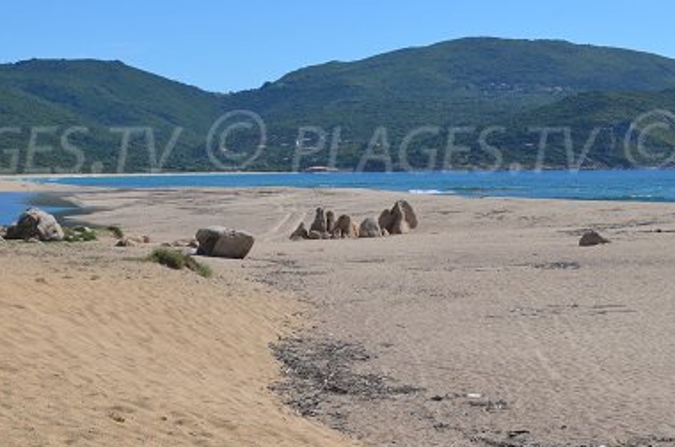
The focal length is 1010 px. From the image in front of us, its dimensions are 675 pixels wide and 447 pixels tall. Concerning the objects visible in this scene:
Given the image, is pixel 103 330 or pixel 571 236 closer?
pixel 103 330

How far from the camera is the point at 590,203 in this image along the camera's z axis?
56.3m

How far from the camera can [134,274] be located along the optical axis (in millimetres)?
19946

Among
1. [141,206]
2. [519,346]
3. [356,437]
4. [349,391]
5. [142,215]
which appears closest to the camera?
[356,437]

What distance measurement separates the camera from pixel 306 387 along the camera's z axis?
1259 centimetres

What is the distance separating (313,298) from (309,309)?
1.47 meters

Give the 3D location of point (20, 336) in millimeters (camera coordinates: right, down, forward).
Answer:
(-3929, 1401, 12413)

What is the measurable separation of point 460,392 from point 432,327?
485 cm

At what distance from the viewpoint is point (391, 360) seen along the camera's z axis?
14358mm

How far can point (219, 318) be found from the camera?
649 inches

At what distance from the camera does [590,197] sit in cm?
7170

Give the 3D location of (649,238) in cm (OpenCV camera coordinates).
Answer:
(991, 47, 3276)

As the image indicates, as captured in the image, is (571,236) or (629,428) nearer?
(629,428)

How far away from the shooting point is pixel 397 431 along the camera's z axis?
1042 cm

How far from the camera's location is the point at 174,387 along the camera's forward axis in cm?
1087

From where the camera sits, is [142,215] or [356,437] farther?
[142,215]

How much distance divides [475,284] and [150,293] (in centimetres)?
803

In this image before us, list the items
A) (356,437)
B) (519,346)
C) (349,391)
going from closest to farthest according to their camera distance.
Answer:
(356,437), (349,391), (519,346)

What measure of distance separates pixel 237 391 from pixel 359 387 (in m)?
1.68

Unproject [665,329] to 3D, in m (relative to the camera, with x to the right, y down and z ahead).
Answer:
(5.15, 1.66, 16.28)

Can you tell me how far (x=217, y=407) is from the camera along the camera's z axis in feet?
32.9

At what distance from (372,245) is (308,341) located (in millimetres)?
18304

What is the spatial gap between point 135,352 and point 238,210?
4794 centimetres
